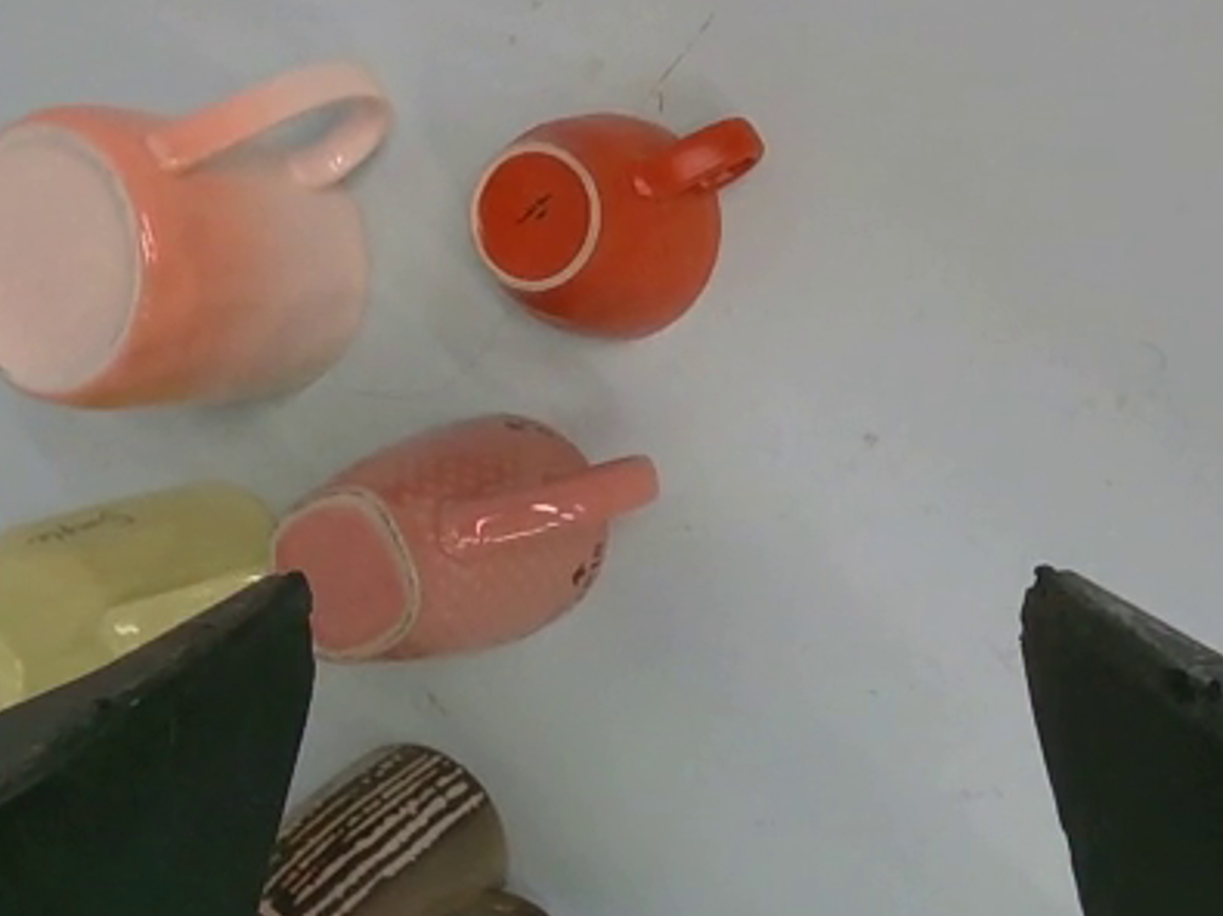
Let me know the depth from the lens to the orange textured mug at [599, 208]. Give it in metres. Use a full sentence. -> Relative to the camera, the orange textured mug at [599, 208] sits at a depth of 0.30 metres.
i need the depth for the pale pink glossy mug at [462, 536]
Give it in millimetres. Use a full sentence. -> Measured from the camera, the pale pink glossy mug at [462, 536] is 303 millimetres away.
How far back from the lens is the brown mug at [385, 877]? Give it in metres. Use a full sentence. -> In camera coordinates, the brown mug at [385, 877] has a depth of 0.35 metres.
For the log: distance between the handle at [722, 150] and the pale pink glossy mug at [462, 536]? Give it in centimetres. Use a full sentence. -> The handle at [722, 150] and the pale pink glossy mug at [462, 536] are 12 centimetres apart.
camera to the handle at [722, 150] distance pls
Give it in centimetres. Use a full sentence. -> Seen from the camera, the handle at [722, 150] lies at a depth of 32 centimetres.
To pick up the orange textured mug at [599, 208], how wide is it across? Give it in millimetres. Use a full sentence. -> Measured across, the orange textured mug at [599, 208] comes to 69 millimetres.
